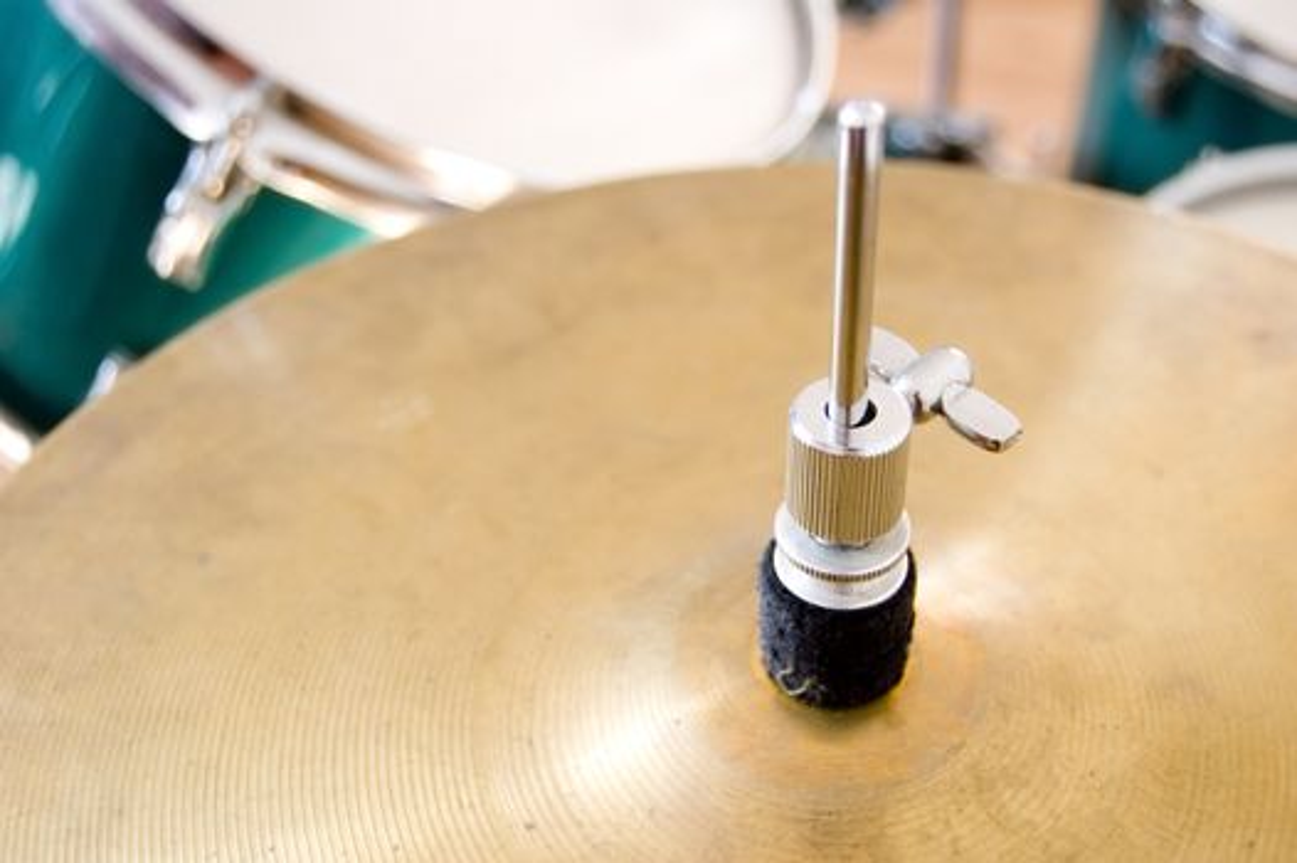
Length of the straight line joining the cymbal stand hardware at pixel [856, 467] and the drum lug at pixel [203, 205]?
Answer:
29.6cm.
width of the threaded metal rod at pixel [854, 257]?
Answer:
0.7cm.
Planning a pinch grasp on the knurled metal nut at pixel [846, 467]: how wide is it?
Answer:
2.2cm.
